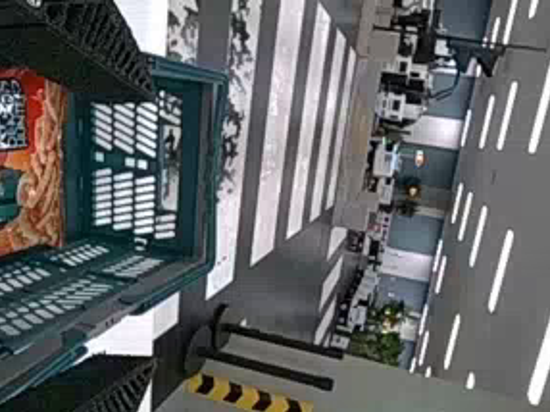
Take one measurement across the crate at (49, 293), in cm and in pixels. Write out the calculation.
Physical span ≈ 26.6 cm
Opposite edges: (25, 372), (209, 72)
Apparent span = √((209 − 25)² + (372 − 72)²) = 352 px
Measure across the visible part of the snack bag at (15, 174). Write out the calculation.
Physical span ≈ 14.4 cm
Opposite edges: (12, 70), (18, 249)
Apparent span = √((18 − 12)² + (249 − 70)²) = 179 px
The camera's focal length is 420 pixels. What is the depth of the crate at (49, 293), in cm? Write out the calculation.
Distance from the camera = focal length × physical span ÷ apparent span = 420 × 26.6 ÷ 352 = 31.7 cm
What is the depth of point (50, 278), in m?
0.37
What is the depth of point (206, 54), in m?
2.08
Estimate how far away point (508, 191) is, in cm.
678.4
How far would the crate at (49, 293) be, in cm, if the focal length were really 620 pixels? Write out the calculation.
Distance from the camera = focal length × physical span ÷ apparent span = 620 × 26.6 ÷ 352 = 46.9 cm
